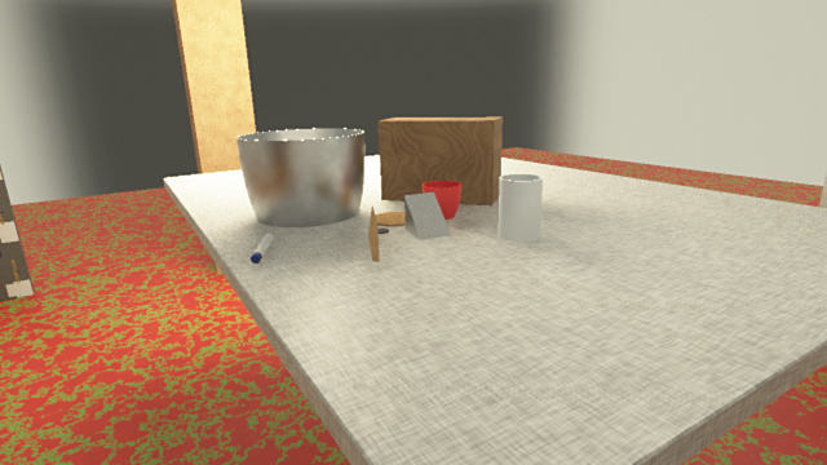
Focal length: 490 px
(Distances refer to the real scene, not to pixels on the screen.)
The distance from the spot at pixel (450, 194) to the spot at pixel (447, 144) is 6.5 inches.
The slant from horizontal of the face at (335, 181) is 85 degrees.
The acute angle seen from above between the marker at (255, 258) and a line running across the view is 84 degrees.
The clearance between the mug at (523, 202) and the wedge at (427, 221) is 3.2 inches.
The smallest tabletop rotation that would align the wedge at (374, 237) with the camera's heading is 7 degrees.
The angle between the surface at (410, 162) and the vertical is 0 degrees.
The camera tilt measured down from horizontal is 17 degrees.
